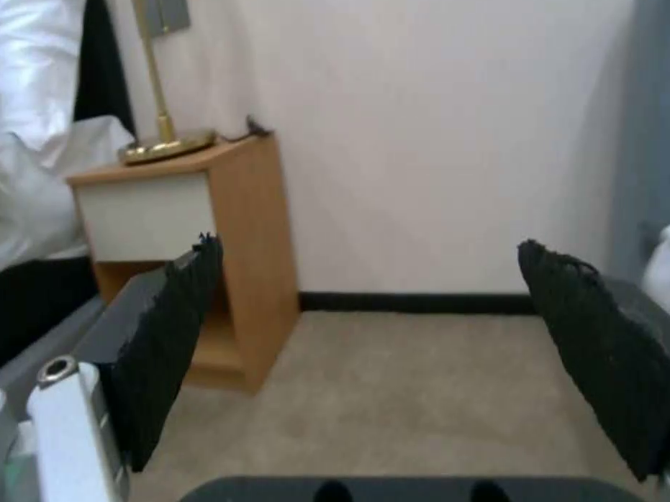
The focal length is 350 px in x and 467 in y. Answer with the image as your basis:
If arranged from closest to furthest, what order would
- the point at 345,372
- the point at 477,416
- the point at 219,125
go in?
the point at 477,416 → the point at 345,372 → the point at 219,125

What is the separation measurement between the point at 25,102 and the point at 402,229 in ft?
3.161

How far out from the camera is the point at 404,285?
1.008m

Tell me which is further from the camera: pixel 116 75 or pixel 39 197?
pixel 116 75

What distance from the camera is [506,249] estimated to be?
35.37 inches

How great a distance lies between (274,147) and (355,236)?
0.965 ft

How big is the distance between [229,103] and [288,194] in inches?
10.10

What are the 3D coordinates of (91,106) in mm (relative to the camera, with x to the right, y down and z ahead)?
(-710, -318, 1026)

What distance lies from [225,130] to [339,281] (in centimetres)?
47.7

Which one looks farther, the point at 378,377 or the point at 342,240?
the point at 342,240

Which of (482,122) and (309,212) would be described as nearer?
(482,122)

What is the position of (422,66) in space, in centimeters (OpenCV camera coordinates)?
(21.2, -33.5, 84.3)

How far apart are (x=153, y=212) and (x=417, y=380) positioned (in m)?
0.656

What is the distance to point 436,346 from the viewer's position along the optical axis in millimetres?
899

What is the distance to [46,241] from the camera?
0.809m

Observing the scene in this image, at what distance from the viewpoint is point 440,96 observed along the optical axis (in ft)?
2.786

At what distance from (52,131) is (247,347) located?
2.033 ft

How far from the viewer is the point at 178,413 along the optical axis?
844mm

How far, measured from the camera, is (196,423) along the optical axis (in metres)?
0.806

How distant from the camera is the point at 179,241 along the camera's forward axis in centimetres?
77.5

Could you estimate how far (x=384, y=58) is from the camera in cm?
86.4

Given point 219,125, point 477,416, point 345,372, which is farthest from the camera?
point 219,125

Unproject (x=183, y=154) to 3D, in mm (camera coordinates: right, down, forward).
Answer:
(-347, -166, 804)
